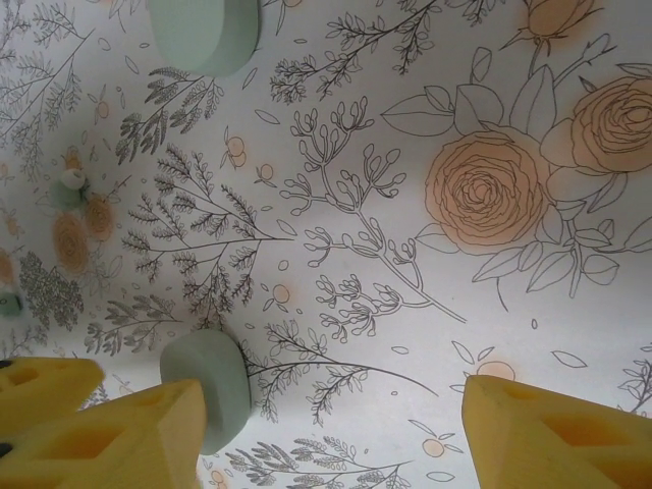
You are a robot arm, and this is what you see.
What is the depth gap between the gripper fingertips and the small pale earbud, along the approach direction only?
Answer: 161 mm
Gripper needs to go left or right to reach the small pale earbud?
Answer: left
